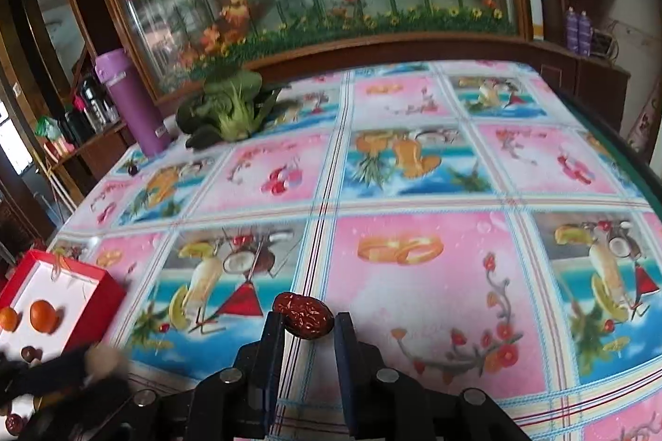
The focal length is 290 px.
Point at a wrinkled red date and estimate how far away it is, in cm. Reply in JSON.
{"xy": [308, 316], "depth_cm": 12.2}
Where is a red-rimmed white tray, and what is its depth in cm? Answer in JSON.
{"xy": [86, 308], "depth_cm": 17.2}
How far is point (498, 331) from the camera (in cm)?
12.0
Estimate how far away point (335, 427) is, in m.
0.113
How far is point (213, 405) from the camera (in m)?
0.064
